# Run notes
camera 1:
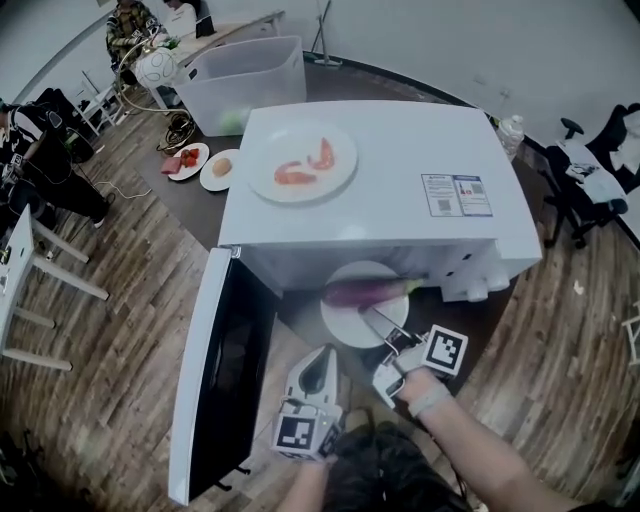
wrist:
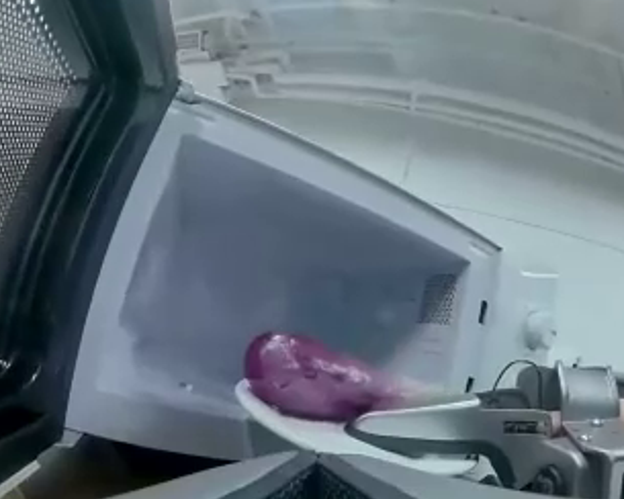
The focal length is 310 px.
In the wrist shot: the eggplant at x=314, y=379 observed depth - 16.2 centimeters
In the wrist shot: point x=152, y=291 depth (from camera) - 38.0 centimeters
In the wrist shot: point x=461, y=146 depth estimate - 247.2 centimeters
